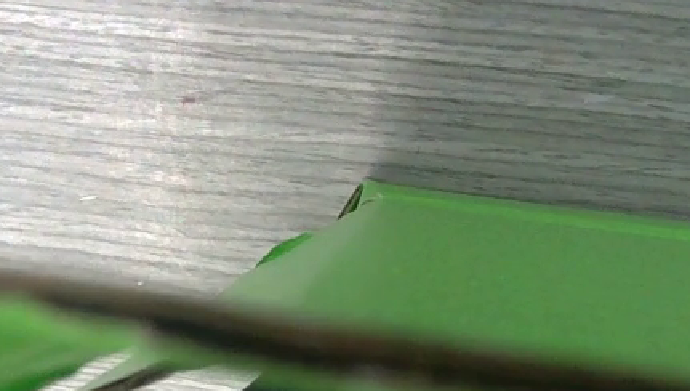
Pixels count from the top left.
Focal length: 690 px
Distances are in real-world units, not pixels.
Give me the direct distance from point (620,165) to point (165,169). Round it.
Approximately 9 cm.
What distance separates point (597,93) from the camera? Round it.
13 cm, roughly.
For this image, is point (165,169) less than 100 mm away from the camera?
No
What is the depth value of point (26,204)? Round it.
Depth: 15 cm.
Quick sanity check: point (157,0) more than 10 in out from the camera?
No
